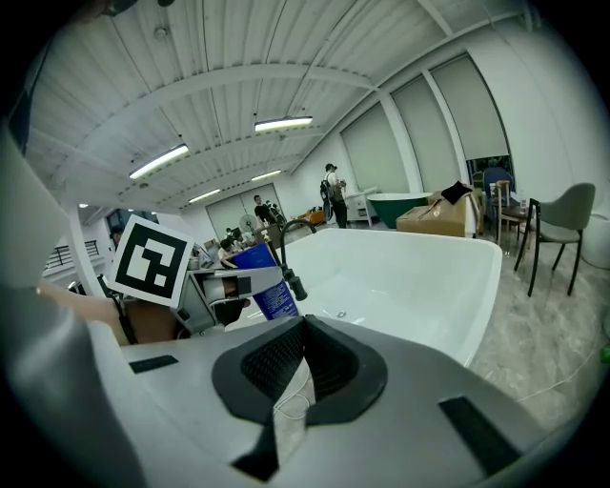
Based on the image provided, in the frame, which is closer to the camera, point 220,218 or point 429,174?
point 429,174

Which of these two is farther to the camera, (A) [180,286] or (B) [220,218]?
(B) [220,218]

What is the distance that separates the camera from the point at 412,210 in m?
1.584

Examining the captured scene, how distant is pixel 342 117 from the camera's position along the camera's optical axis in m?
2.705

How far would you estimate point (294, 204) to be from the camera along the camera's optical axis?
576.3 centimetres

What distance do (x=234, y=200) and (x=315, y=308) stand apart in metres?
5.239

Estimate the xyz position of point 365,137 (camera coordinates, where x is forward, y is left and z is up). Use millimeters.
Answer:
(2779, -1397, 2507)

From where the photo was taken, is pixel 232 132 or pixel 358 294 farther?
pixel 232 132

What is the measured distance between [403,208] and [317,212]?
347.9 cm

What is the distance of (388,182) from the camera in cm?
284.4

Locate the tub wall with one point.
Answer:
(476, 285)

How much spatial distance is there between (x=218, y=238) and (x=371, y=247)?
219.47 inches

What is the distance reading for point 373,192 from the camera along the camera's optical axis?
3014mm

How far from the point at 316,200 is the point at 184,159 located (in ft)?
14.707

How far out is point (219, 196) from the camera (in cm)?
482.9

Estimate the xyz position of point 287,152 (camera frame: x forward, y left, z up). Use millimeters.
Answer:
(4379, 623, 3146)

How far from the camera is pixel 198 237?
491.2cm

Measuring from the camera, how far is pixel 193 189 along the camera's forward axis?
396.8 cm
